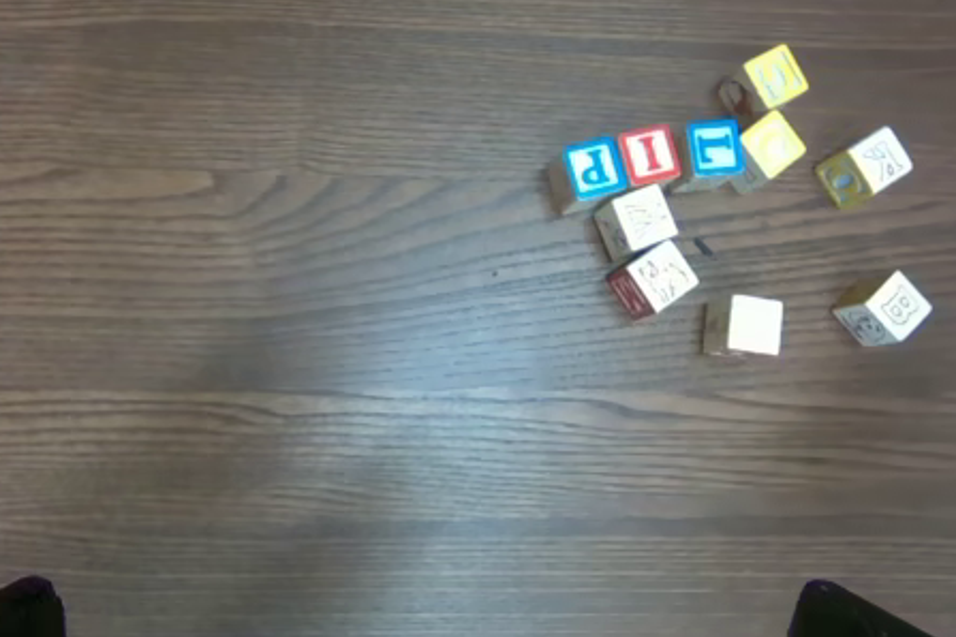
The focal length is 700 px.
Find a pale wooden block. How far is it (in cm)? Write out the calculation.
Pixel: (634, 219)
Opposite edges: (602, 238), (669, 205)
Size in pixels = sqrt((669 - 602)^2 + (238 - 205)^2) = 75 px
Real size: about 3.9 cm
Depth = focal length * real size / size in pixels = 700 * 3.9 / 75 = 36.4 cm
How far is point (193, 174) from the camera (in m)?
0.384
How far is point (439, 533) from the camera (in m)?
0.385
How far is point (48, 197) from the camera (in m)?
0.375
